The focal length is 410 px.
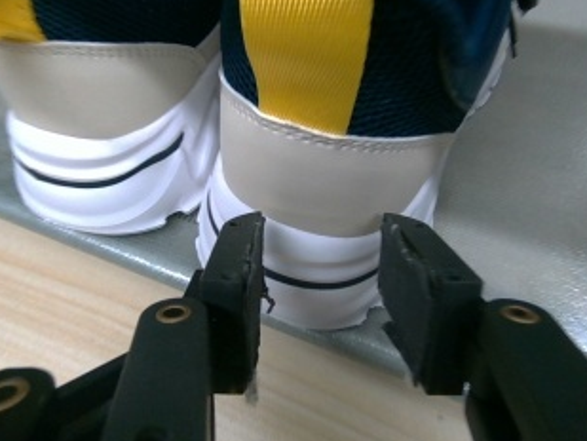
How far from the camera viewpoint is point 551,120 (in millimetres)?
181

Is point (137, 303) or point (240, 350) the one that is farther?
point (137, 303)

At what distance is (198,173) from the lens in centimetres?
15.6

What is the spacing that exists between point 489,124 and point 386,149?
9.9cm

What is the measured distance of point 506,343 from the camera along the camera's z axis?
63mm

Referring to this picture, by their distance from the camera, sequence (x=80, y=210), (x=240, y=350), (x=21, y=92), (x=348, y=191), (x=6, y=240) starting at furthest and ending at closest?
(x=6, y=240)
(x=80, y=210)
(x=21, y=92)
(x=348, y=191)
(x=240, y=350)

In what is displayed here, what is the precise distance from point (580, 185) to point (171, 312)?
0.17 m

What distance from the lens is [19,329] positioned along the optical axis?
14.7cm

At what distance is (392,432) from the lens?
0.13m

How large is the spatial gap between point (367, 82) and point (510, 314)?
58 millimetres

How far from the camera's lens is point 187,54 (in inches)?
5.27

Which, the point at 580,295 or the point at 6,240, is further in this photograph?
the point at 6,240

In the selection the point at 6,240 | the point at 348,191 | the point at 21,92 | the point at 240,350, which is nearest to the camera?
the point at 240,350

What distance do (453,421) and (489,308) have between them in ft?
0.26

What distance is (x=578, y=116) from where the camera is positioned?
0.18 m

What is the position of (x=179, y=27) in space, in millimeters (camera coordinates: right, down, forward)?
(-35, -59, 125)

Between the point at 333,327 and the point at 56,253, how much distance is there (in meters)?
0.11

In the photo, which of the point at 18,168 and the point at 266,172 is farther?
the point at 18,168

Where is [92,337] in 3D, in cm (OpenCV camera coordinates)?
(-7.2, 4.2, 14.5)

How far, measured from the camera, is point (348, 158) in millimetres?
108

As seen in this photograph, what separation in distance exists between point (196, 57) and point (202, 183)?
0.05 m

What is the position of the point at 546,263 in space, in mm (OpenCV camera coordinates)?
(92, 16, 151)

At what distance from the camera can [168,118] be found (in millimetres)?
140
